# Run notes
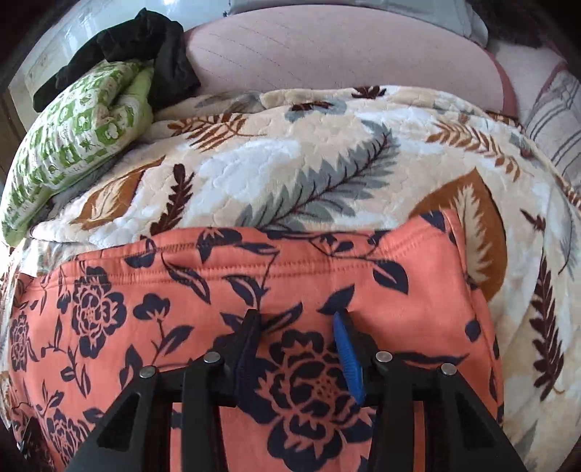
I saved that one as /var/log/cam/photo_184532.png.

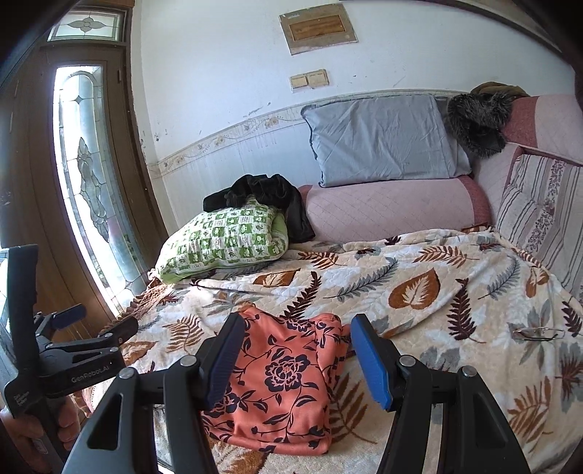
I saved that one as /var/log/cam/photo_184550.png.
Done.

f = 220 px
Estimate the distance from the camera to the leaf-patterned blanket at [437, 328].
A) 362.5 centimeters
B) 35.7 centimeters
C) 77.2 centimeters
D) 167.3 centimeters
B)

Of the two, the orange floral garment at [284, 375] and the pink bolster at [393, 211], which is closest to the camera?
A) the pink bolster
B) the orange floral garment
B)

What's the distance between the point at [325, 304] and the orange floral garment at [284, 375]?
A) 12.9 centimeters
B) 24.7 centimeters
B)

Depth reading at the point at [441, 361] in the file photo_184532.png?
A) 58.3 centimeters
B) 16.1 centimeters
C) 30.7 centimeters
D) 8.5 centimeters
D)

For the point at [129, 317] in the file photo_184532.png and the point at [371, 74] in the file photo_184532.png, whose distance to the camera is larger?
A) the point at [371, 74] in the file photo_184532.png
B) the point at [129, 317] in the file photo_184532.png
A)

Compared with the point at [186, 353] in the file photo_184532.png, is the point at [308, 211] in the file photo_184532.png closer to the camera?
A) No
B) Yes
A)

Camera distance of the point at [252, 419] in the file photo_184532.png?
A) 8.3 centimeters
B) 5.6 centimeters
A)

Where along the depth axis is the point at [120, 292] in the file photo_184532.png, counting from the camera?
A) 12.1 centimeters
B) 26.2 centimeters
A)

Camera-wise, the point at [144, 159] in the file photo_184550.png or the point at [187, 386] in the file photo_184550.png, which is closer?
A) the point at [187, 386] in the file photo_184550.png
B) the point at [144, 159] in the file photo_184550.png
A)

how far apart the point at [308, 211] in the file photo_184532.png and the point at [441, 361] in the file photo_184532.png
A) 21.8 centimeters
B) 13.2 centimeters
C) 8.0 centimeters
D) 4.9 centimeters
B)

